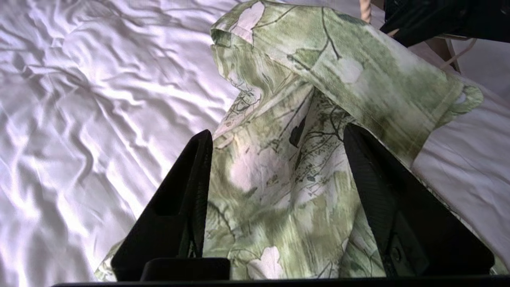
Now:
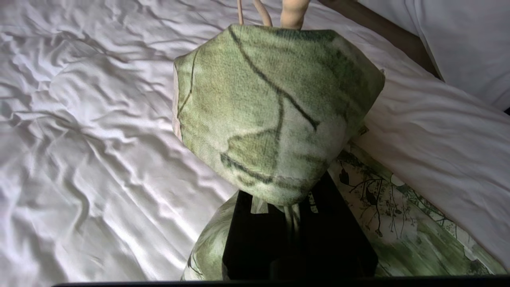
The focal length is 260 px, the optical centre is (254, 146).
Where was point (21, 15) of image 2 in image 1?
out of view
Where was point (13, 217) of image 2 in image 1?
[19, 165]
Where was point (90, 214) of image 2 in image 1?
[93, 170]
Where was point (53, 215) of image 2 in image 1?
[58, 167]
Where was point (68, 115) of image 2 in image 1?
[79, 73]
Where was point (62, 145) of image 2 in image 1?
[71, 100]
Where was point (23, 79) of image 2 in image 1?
[37, 34]
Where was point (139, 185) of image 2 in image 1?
[144, 147]
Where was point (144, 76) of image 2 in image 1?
[157, 41]
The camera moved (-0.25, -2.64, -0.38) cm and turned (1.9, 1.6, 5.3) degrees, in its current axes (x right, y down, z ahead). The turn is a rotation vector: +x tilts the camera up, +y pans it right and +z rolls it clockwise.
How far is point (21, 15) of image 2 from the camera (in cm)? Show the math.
Match in image 1: out of view, so can't triangulate
Depth by eye ~ 48.0 cm
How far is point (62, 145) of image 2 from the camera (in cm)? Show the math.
Match in image 1: (71, 100)
Lens distortion: small
With the camera's turn undone = (71, 100) rotated by (-1.9, -1.6, -5.3) degrees = (58, 126)
Parallax in y = 126 - 145 = -19 px
Pixels from centre = 126 - 146 = -20 px
Depth = (focal length * move down - pixels from centre * move ahead) / parallax = (260 * (-2.64) - (-20) * (-0.38)) / (-19) = (-686.4 - 7.6) / (-19) = -694 / (-19) = 36.5 cm
